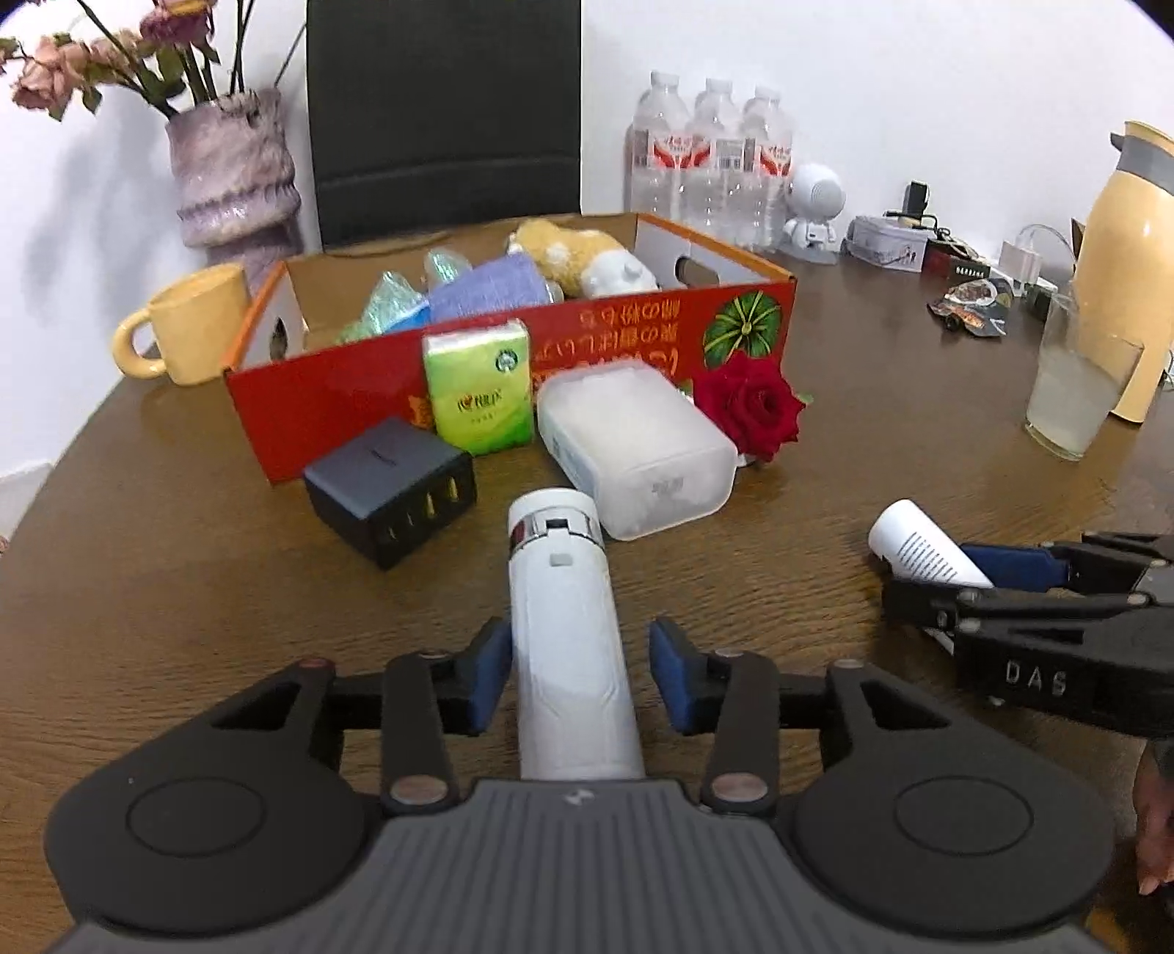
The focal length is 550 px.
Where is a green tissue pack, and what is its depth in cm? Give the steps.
Position in the image: (481, 386)
Endpoints: (430, 400), (531, 382)
Apparent span = √((531 - 430)² + (400 - 382)²) = 103 px
True span ≈ 4.9 cm
Depth = focal length × true span / apparent span = 550 × 4.9 / 103 = 26.2 cm
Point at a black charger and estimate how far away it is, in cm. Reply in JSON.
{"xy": [393, 489], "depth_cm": 21.2}
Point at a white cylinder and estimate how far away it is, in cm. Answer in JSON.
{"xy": [566, 624], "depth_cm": 13.3}
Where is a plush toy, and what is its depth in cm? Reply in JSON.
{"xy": [580, 254], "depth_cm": 41.1}
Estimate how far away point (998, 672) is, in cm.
12.8
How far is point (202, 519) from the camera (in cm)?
24.2
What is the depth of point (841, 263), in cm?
63.9
